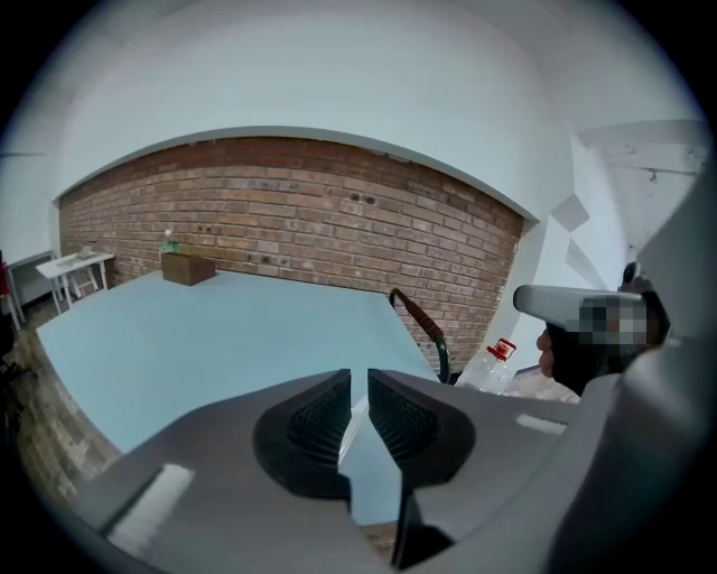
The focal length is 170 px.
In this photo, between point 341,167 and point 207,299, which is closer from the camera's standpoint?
point 207,299

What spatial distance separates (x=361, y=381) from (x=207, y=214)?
100.8 cm

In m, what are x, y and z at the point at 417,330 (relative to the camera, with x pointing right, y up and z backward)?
(0.366, -0.266, -0.989)

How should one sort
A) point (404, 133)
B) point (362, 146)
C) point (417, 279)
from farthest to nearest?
1. point (417, 279)
2. point (362, 146)
3. point (404, 133)

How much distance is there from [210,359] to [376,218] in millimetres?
790

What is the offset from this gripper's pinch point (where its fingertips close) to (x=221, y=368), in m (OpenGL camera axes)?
(-0.278, -0.107, -0.150)

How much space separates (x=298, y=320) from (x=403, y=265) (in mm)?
586

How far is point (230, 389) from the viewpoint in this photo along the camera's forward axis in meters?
0.23

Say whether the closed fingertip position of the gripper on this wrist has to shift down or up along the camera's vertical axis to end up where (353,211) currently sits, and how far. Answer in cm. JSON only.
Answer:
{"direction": "up", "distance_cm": 40.4}

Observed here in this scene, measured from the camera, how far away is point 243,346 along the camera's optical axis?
33.3 centimetres

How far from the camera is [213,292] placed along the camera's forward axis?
1.710ft

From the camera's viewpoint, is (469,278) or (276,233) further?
(469,278)

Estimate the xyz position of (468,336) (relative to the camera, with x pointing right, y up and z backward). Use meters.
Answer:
(0.806, -0.362, -1.070)

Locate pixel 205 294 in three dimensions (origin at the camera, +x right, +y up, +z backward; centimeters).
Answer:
(-55.6, -2.6, -49.2)

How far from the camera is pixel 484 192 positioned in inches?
27.90

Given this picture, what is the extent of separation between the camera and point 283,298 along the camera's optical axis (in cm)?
60.5

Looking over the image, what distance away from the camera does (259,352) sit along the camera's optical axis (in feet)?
1.09

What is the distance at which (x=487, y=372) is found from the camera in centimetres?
65.7

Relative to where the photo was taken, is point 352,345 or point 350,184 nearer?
point 352,345

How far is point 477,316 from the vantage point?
40.09 inches

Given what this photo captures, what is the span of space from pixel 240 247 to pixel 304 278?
14.26 inches

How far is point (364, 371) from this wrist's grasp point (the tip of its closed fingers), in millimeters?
276

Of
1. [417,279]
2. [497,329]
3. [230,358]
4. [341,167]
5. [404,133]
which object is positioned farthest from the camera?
[497,329]

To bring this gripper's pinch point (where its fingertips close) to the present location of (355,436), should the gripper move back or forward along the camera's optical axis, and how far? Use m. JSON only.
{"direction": "forward", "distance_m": 0.096}

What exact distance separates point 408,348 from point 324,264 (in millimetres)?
542

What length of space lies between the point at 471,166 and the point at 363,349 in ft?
2.92

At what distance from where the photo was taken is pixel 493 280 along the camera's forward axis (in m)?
0.94
